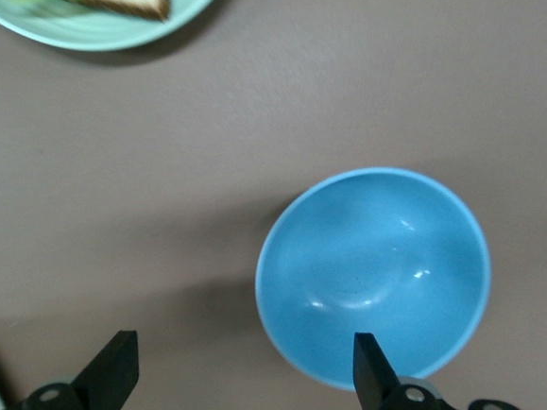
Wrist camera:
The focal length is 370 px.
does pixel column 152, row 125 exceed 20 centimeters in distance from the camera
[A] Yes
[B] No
A
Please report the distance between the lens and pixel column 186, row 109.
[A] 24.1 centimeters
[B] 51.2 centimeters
A
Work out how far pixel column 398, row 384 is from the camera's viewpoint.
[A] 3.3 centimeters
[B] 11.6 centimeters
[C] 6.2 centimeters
B
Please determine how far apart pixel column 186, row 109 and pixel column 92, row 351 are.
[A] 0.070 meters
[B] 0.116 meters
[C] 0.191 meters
C
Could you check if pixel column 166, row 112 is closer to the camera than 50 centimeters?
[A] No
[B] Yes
B
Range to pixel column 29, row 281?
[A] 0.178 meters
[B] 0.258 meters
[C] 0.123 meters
B
